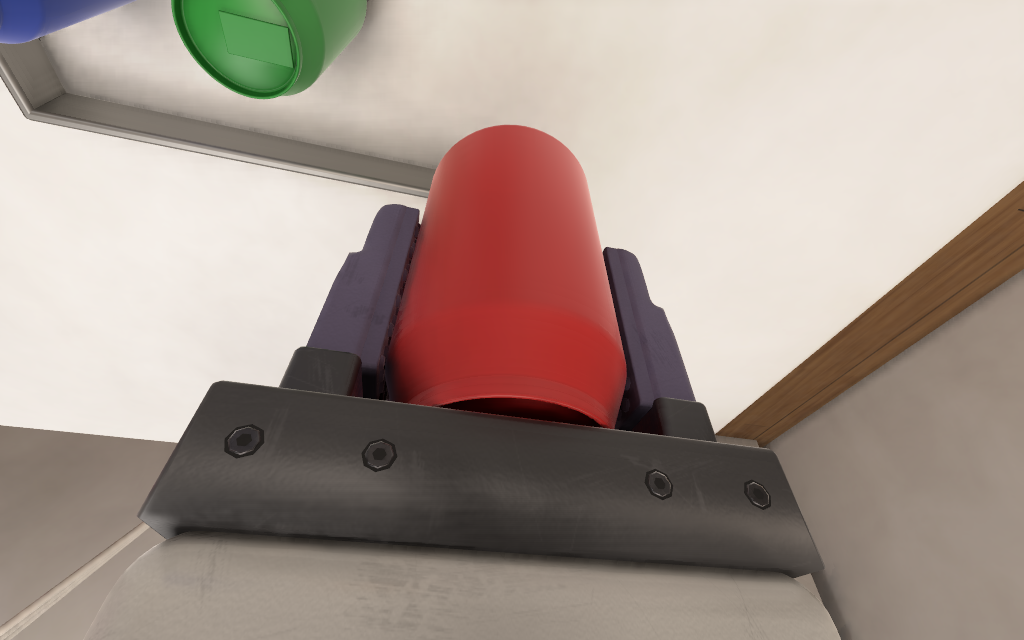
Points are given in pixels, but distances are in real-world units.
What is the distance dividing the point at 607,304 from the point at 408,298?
1.63 inches

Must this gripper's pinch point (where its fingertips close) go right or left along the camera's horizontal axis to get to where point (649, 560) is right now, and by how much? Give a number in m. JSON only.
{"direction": "right", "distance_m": 0.023}

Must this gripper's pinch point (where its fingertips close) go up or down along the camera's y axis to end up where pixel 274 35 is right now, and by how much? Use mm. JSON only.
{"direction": "up", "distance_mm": 93}

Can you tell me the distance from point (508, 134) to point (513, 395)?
81mm

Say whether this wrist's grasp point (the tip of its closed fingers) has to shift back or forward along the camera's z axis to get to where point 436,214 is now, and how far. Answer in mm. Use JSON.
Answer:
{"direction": "back", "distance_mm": 28}

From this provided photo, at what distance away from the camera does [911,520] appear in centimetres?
148.3

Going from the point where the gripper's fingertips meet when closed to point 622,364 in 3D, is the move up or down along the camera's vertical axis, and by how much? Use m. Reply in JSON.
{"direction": "down", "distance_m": 0.022}

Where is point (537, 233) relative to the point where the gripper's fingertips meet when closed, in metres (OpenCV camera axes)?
(0.008, -0.005, -0.042)

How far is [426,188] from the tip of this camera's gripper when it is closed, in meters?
0.177

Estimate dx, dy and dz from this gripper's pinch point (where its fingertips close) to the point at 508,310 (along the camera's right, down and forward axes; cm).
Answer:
(0.3, 1.2, -5.8)

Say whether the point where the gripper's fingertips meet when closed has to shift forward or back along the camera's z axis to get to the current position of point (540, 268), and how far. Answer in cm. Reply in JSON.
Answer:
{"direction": "back", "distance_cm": 5.0}

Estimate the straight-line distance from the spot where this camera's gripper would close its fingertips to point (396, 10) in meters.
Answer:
0.197

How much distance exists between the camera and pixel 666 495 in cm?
6.6

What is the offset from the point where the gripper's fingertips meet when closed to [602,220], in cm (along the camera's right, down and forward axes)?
(7.4, -6.5, 20.2)

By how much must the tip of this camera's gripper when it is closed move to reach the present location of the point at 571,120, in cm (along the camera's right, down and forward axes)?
(4.2, -11.7, 14.5)

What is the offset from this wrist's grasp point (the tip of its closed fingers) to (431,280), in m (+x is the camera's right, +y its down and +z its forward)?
(-0.013, 0.005, -0.047)

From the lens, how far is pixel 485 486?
6.1 cm

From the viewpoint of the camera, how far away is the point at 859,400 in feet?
5.672

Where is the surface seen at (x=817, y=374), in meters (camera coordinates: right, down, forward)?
(1.231, 0.220, 1.709)
